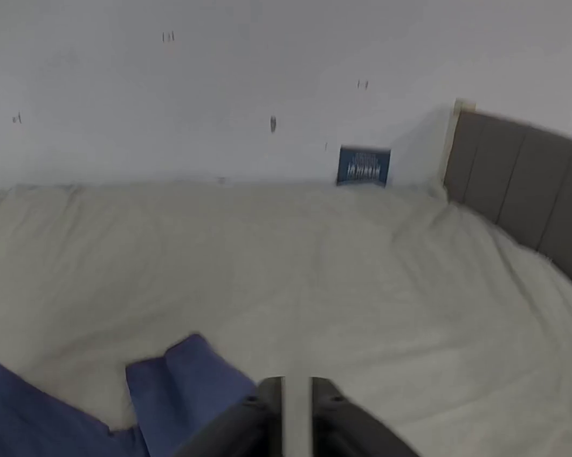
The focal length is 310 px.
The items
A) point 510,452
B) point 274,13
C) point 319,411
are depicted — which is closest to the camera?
point 319,411

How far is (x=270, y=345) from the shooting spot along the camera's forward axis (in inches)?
13.52

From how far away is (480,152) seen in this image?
0.72 m

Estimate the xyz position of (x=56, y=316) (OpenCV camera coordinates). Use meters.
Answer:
(-0.332, 0.120, 0.350)

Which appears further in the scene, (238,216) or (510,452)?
(238,216)

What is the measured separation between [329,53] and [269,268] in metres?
0.72

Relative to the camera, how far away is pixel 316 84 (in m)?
0.89

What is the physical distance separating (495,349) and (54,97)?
1.33m

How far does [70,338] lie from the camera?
32.1cm

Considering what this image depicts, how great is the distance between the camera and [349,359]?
1.071ft

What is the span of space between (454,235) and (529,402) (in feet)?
1.40

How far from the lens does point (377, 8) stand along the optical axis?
30.69 inches

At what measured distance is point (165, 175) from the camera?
97.0 cm

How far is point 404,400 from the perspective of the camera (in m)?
0.27

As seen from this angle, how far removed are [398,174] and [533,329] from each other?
0.77 meters

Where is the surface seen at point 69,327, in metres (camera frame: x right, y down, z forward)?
(-0.298, 0.128, 0.337)

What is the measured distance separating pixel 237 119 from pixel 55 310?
0.74 metres

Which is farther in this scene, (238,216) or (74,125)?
(74,125)

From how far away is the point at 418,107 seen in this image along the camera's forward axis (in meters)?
0.93

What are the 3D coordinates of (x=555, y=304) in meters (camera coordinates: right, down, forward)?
(0.445, 0.120, 0.364)

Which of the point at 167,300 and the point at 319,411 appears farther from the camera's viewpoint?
the point at 167,300

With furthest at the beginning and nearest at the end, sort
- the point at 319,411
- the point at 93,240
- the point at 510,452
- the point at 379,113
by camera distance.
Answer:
the point at 379,113, the point at 93,240, the point at 510,452, the point at 319,411

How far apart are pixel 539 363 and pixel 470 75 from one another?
995 millimetres
